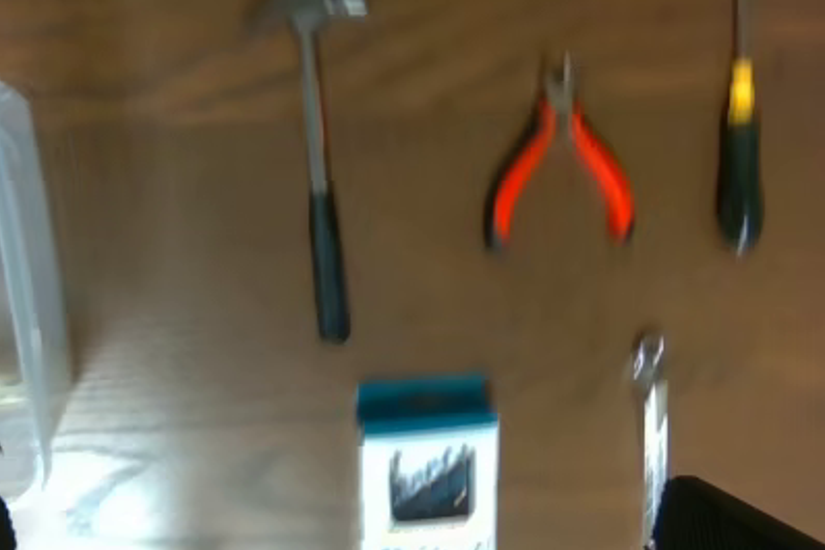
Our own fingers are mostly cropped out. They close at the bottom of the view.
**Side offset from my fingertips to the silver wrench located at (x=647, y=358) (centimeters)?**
18.9 centimeters right

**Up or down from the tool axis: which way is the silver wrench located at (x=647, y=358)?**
down

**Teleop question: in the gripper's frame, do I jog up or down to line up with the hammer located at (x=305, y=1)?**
up

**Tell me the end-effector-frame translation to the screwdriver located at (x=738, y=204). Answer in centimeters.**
23.2 centimeters right; 4.4 centimeters down; 29.3 centimeters forward

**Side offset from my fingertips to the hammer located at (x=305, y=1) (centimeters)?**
1.2 centimeters left

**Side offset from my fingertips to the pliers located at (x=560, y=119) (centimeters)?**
12.7 centimeters right

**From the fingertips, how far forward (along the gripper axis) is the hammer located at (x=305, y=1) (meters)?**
roughly 0.297 meters

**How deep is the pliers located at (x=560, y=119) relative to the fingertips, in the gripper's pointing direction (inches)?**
roughly 11.9 inches

